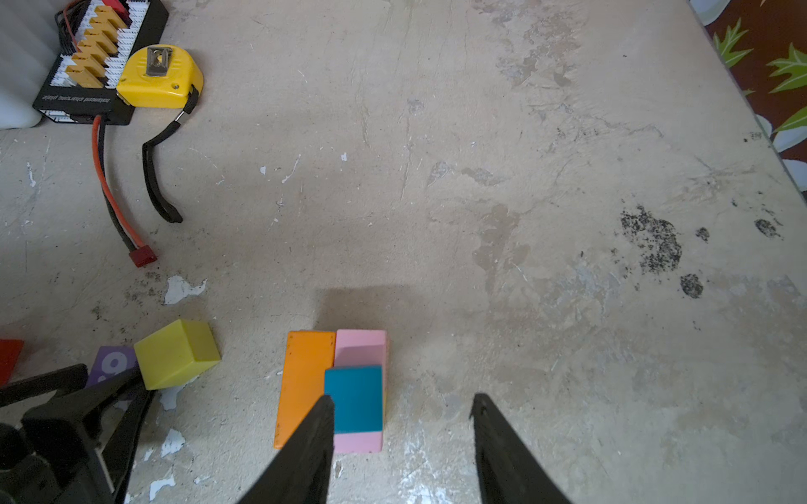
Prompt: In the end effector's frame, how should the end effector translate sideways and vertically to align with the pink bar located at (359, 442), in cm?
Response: left by 2.2 cm, down by 6.8 cm

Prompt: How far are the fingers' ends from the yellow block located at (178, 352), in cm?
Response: 16.3 cm

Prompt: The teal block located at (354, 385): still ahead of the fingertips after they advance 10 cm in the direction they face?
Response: no

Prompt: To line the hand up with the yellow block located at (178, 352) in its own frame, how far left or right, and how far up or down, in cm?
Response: left by 13.9 cm, down by 4.6 cm

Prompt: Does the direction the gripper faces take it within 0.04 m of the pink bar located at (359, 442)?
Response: no

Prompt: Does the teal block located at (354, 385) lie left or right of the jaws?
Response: left

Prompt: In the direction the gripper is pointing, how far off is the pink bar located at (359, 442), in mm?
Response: 32 mm

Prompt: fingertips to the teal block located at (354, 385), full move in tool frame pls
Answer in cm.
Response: left by 2.3 cm, down by 3.7 cm, forward by 4.1 cm

